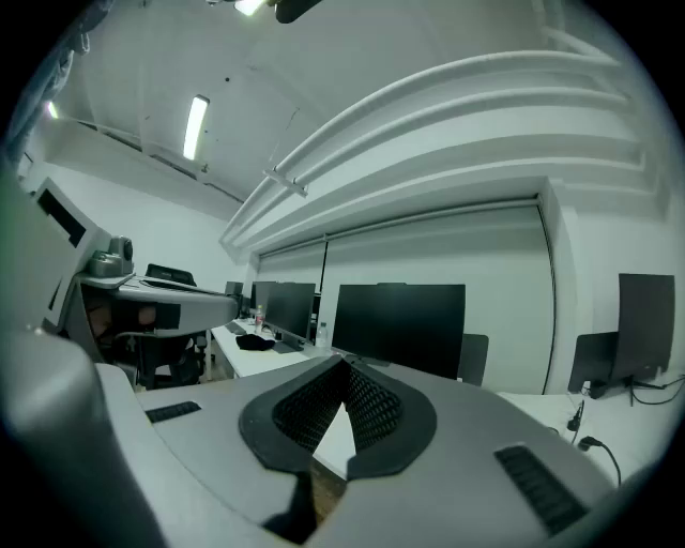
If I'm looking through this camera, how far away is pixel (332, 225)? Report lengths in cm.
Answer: about 142.0 cm
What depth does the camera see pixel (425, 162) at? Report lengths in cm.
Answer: about 82.3 cm
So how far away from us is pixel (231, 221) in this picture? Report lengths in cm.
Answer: about 192.6 cm
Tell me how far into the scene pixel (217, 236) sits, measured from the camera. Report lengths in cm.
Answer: about 266.9 cm
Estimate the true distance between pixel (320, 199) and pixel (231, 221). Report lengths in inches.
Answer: about 57.8 in
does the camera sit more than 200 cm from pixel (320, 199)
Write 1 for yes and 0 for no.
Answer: 0
